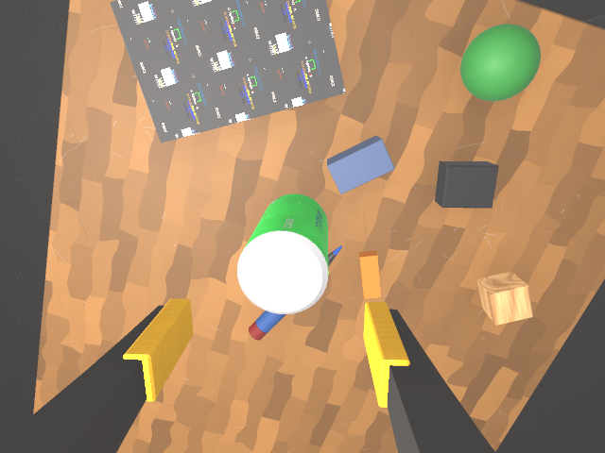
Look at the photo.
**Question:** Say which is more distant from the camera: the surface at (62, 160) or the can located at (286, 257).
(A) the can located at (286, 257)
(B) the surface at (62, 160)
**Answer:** B

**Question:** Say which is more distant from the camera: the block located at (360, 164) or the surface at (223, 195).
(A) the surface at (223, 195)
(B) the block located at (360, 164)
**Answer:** A

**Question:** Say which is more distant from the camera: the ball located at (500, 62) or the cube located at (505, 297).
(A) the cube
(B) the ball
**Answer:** A

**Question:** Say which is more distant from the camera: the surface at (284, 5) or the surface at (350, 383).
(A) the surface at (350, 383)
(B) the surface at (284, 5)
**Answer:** A

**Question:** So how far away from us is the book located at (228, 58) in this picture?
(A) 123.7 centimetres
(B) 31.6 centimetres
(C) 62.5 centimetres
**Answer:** B

